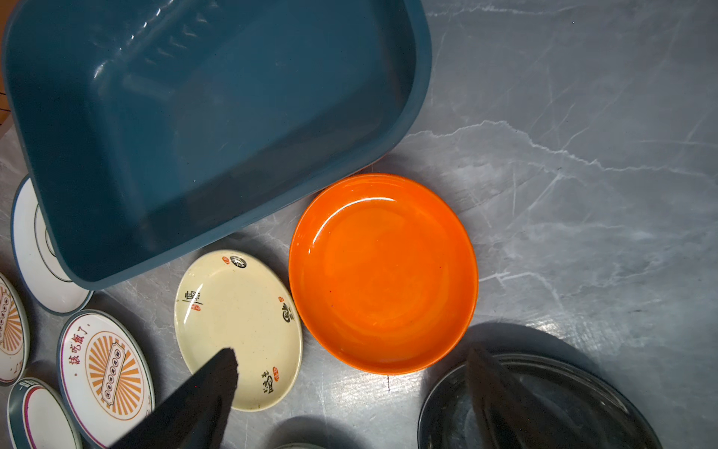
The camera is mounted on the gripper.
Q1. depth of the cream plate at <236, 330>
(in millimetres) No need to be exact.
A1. 268

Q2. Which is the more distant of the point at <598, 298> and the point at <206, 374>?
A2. point at <598, 298>

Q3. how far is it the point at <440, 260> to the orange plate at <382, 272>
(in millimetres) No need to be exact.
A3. 49

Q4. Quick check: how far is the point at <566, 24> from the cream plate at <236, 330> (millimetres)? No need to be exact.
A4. 365

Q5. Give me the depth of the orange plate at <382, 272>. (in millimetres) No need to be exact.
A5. 214

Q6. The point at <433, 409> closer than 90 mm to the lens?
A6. No

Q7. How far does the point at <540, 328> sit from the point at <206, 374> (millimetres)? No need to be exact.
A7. 215

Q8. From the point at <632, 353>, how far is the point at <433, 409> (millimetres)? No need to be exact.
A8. 139

